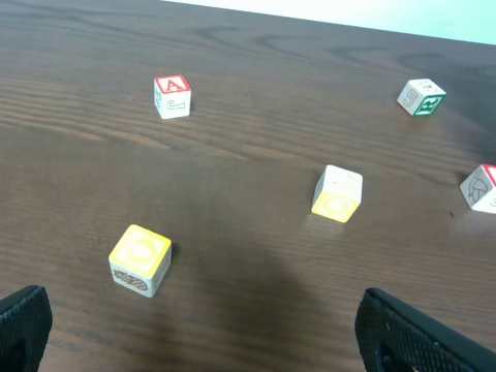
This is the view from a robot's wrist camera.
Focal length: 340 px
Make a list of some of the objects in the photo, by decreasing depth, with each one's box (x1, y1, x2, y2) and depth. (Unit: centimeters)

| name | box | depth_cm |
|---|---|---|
| yellow alphabet block | [311, 165, 363, 222] | 25.8 |
| yellow alphabet block | [109, 224, 172, 298] | 20.4 |

